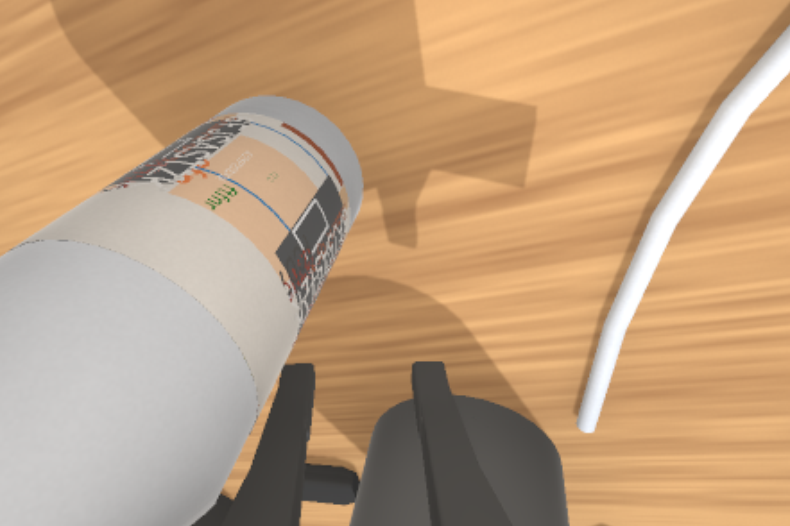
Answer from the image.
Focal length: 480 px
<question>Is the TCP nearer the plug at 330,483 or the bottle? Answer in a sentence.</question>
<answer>When the plug at 330,483 and the bottle are compared by distance to the fingertips, the closer is the bottle.</answer>
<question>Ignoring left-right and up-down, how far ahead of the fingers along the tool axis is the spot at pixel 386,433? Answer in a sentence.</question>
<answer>Projected onto the approach axis, the distance from the fingertips to the spot at pixel 386,433 comes to 0.028 m.</answer>
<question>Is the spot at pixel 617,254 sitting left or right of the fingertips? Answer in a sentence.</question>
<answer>Aligning the TCP with the spot at pixel 617,254 requires a shift to the right.</answer>
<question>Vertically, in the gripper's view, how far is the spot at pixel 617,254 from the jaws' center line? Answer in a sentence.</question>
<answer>On the wrist cam picture, the spot at pixel 617,254 is away from where the fingers aim, vertically, by 0.021 m up.</answer>
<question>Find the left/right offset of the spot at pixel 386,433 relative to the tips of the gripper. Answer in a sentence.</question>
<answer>Relative to the jaws, the side-to-side position of the spot at pixel 386,433 is 0.008 m to the right.</answer>
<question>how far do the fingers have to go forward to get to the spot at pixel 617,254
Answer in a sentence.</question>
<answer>Depth-wise, along the approach, the spot at pixel 617,254 lies in front of the fingers by 0.020 m.</answer>
